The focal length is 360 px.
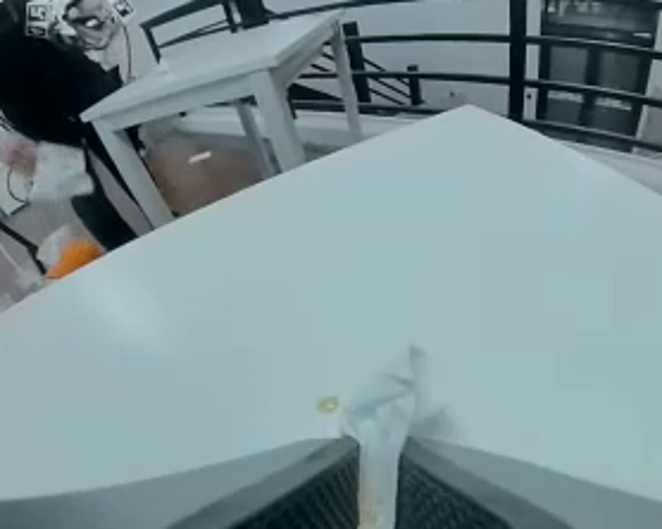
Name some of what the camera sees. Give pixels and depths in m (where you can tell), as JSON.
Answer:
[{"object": "crumpled white tissue", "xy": [389, 408]}, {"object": "person", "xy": [8, 48]}, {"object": "tabletop", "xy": [646, 306], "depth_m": 0.114}]

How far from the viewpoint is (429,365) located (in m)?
0.126

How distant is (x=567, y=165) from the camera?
0.192 meters

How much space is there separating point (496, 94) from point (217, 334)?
197.71 inches

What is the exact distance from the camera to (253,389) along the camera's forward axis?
138mm

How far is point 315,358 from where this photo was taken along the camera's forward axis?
14.2 cm

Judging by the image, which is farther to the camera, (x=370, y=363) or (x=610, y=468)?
(x=370, y=363)

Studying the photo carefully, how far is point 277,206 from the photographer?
0.229 m

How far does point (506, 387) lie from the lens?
11.2 centimetres

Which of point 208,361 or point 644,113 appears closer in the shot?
point 208,361

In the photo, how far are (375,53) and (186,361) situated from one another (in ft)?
17.729

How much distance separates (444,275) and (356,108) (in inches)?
55.85

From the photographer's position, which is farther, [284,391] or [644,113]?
[644,113]

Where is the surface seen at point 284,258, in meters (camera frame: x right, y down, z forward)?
(-0.025, -0.003, 0.191)

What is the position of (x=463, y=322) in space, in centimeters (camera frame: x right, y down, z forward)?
(5.2, 2.4, 13.5)

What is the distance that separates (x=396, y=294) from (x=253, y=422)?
0.258 ft

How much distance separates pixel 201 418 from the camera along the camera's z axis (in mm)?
134

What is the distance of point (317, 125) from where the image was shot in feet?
6.613
